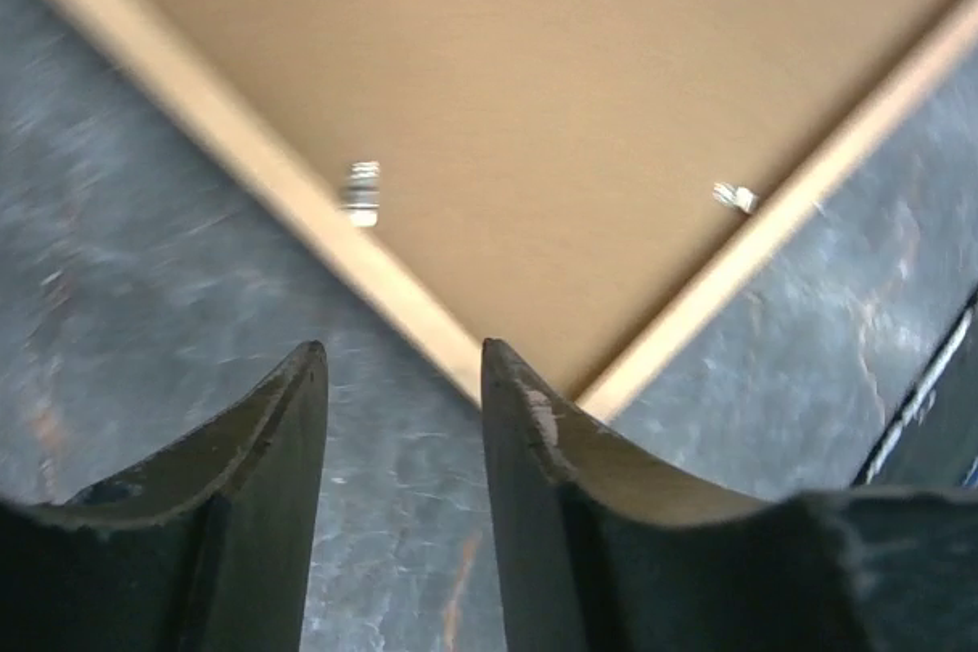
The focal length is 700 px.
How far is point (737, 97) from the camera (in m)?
0.262
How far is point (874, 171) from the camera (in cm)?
29.9
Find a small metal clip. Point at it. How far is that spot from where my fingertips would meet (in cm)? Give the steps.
Where the fingertips would meet: pixel (400, 355), depth ≈ 14.9 cm
Small metal clip: pixel (362, 176), depth ≈ 23.9 cm
Forward = object depth - fingertip depth = 23.9 - 14.9 = 9.0 cm
Right of the fingertips ≈ -1.4 cm
Down from the fingertips ≈ -5.0 cm
Total distance = sqrt(forward^2 + right^2 + down^2) = sqrt(9.0^2 + (-1.4)^2 + (-5.0)^2) = 10.4 cm
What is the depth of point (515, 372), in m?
0.120
